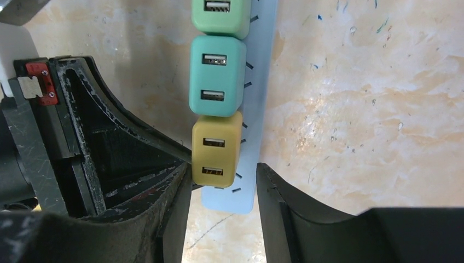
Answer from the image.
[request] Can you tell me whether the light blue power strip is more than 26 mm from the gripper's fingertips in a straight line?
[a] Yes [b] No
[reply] [a] Yes
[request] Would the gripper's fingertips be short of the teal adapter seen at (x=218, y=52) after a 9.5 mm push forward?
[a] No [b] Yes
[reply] [b] Yes
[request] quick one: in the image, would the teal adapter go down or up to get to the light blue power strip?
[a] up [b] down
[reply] [b] down
